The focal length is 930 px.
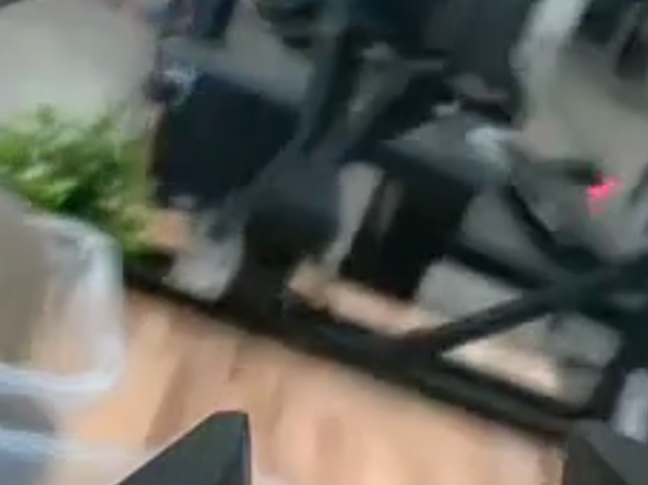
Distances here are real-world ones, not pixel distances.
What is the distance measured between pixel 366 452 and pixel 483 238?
42.0cm

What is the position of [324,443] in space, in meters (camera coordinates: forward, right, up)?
(0.686, 0.000, -0.151)

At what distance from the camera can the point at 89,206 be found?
2.415 ft

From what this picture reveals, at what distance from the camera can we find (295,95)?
86.7 cm

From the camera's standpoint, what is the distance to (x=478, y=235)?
1056 millimetres

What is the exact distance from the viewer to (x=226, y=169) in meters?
0.876

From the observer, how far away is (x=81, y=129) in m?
0.730

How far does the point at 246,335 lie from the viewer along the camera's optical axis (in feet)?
2.587

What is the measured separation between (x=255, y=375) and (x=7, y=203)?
279 millimetres

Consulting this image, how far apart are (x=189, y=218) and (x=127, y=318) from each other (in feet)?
0.532

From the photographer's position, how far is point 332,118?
0.793 meters

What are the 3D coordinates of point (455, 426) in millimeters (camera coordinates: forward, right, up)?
(778, 112, -157)

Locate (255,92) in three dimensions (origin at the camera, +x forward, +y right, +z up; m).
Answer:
(0.876, -0.064, 0.139)

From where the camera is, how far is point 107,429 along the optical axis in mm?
621

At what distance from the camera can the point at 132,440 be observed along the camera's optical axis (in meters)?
0.619

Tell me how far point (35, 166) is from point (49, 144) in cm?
2.1
